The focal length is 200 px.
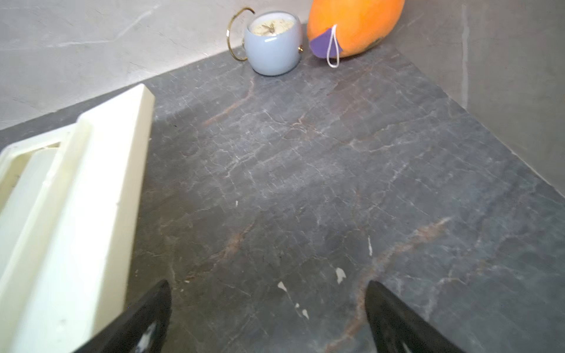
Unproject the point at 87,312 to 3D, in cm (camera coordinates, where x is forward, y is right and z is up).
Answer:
(9.4, -8.9, -6.0)

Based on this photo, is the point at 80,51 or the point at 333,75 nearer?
the point at 333,75

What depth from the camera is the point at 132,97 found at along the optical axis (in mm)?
170

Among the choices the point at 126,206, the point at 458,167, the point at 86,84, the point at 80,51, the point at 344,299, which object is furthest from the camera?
the point at 86,84

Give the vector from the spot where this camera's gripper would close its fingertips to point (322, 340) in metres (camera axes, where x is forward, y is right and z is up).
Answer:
(0.045, 0.033, -0.058)

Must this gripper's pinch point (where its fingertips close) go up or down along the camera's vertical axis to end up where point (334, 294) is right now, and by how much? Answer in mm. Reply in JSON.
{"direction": "down", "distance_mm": 34}

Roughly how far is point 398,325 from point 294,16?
1.066 feet

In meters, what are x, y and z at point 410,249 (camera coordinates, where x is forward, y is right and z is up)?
(0.158, 0.109, -0.055)

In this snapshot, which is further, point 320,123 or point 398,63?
point 398,63

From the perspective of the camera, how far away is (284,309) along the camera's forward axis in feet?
0.50

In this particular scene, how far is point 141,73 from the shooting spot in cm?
38.8

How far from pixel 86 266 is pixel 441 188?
0.27 metres

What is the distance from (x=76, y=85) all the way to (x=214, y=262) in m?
0.45

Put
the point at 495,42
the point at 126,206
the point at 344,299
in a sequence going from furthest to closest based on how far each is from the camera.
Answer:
1. the point at 495,42
2. the point at 344,299
3. the point at 126,206

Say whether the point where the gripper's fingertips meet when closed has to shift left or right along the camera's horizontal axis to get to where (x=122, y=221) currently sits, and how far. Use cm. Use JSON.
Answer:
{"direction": "left", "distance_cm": 8.8}

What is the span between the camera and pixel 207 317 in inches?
6.27

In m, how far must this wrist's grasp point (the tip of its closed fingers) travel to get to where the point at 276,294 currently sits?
0.07

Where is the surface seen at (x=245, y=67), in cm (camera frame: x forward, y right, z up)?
(33.2, -5.0, 17.1)

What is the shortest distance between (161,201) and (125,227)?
11.8 cm

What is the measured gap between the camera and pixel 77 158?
16.4 cm

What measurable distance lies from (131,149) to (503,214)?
11.45 inches

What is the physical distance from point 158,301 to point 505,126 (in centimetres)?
35.8

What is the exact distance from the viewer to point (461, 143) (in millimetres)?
195

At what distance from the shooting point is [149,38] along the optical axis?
0.35 meters

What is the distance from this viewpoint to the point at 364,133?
22.1cm

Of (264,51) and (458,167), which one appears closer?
(458,167)

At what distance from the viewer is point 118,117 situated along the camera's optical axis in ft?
0.55
